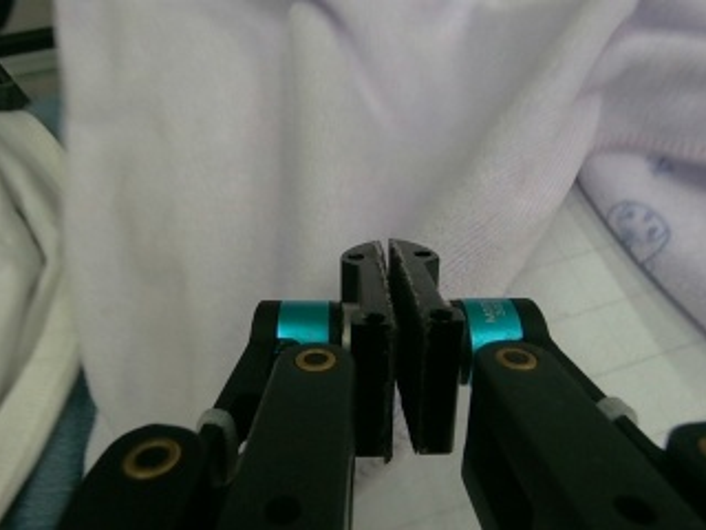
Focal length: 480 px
Seen from the camera, the spot at pixel (x=51, y=188) lies further off than the spot at pixel (x=7, y=453) by about 3.1 in.
The distance of the spot at pixel (x=512, y=350) from the spot at pixel (x=51, y=188) is about 11.6 in.
As far as I can tell, the spot at pixel (x=512, y=350) is 3.0 in from the camera.
The spot at pixel (x=523, y=179) is at a depth of 6.8 in.
The spot at pixel (x=526, y=191) sits 6.9 in from the camera.
The spot at pixel (x=387, y=422) is at a depth of 3.4 in.
